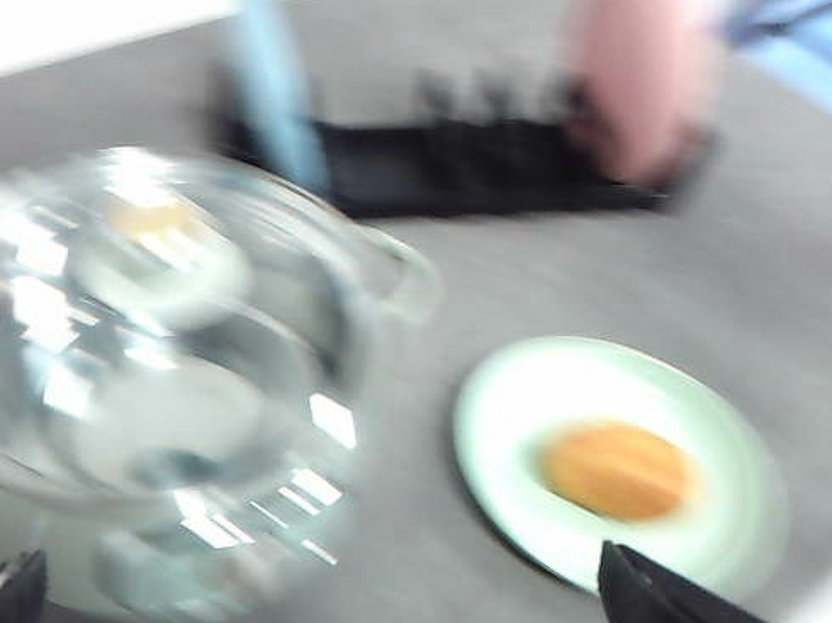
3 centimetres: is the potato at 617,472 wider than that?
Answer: Yep.
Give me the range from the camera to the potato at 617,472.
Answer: About 47.7 centimetres from the camera.
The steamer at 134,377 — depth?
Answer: Estimated at 49.4 centimetres.
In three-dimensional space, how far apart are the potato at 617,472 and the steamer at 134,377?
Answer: It's about 30.8 centimetres.
